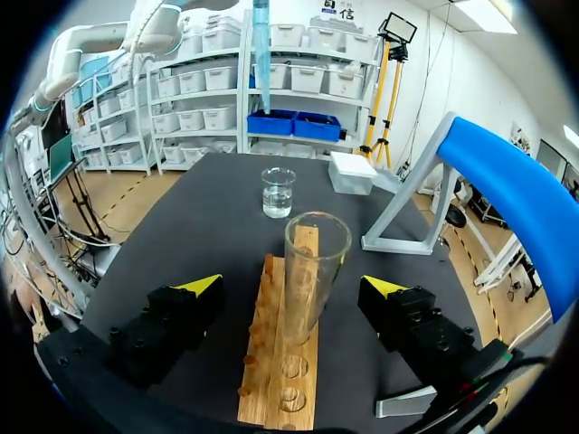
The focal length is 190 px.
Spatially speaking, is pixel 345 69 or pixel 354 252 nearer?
pixel 354 252

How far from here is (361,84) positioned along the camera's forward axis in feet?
5.322

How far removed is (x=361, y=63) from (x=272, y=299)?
1.966m

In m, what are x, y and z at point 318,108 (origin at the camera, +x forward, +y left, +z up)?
(1.978, -0.296, 1.197)

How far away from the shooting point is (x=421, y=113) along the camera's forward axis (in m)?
1.800

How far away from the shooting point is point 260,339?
6.89 inches

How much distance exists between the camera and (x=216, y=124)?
5.365 ft

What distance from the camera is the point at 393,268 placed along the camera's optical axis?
0.969ft

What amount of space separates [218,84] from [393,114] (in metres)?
1.979

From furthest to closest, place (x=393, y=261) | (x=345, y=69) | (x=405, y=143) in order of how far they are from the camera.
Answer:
(x=405, y=143) → (x=345, y=69) → (x=393, y=261)

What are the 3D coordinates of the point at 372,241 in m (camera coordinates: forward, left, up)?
(0.321, -0.142, -0.055)

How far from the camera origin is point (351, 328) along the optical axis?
0.692ft

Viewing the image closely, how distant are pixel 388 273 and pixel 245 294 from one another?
0.769 ft

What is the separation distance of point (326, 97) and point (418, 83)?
4.539ft

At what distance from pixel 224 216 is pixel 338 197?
0.891 feet

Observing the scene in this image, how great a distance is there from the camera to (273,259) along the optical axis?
0.281 m

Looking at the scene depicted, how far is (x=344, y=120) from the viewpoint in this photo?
2031mm

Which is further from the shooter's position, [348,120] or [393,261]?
[348,120]

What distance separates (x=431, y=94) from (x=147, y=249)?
2.898m

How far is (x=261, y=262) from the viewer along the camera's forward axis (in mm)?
293

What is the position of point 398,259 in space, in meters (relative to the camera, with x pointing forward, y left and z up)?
(0.310, -0.196, -0.091)

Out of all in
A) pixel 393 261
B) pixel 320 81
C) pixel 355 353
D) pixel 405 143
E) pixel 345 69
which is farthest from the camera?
pixel 405 143

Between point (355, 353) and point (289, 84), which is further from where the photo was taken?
point (289, 84)
